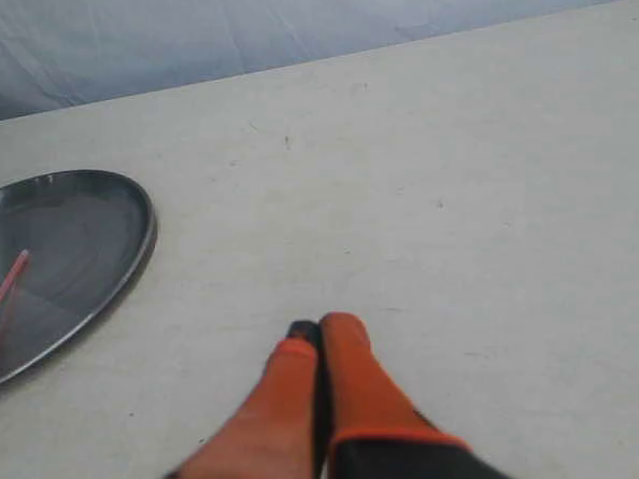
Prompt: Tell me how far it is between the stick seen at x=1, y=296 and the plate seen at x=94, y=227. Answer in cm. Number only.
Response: 8.4

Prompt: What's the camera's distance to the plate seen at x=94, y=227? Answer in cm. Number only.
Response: 44.7

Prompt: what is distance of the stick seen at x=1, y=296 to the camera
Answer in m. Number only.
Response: 0.405

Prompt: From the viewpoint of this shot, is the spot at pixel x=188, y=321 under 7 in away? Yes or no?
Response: No

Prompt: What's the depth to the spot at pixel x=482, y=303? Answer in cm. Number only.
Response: 32.2

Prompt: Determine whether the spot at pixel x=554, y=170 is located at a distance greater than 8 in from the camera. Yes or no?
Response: Yes

